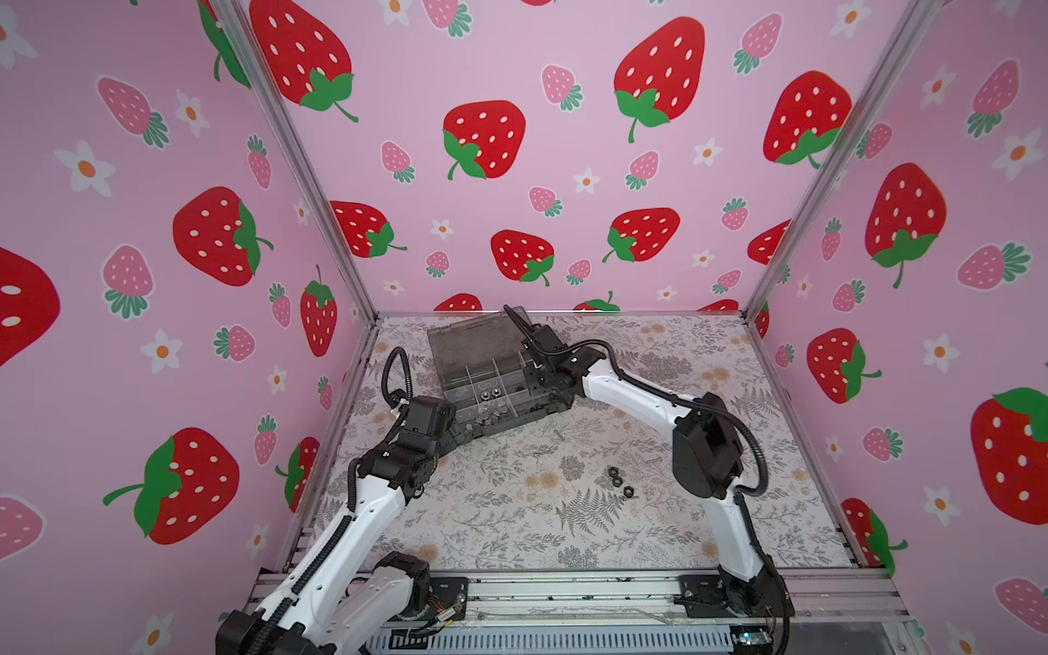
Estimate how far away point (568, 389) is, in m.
0.688
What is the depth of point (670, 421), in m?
0.555
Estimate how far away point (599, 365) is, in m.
0.675
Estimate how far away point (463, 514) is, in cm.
85.9
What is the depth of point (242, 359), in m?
0.740
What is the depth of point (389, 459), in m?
0.554
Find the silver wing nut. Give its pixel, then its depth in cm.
(484, 421), 98.2 cm
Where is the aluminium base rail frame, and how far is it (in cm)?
(499, 613), 74.4 cm
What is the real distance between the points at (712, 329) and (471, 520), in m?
0.867
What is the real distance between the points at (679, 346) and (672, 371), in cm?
10.0
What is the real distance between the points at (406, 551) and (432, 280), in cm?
71.8
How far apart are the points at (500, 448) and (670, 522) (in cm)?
40.8
